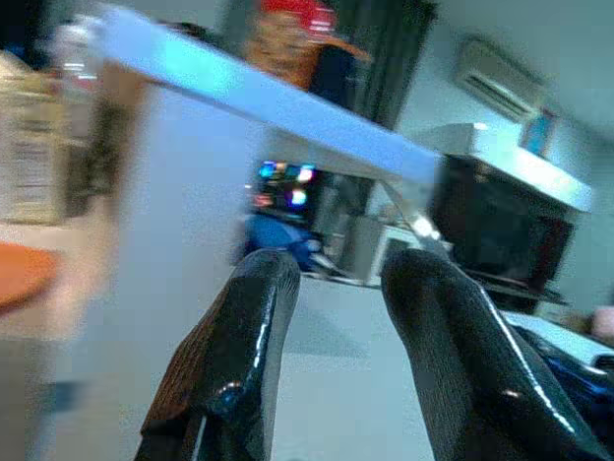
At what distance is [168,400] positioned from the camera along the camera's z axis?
6.1cm

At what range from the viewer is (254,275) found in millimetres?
80

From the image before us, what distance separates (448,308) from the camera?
7.2 centimetres

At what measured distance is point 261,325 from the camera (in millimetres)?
67

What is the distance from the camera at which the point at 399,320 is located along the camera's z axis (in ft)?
0.318

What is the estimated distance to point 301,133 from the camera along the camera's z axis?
1.142 feet

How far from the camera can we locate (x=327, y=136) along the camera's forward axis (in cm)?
36.3

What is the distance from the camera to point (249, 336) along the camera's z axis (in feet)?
0.210

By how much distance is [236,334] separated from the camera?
6.4 cm
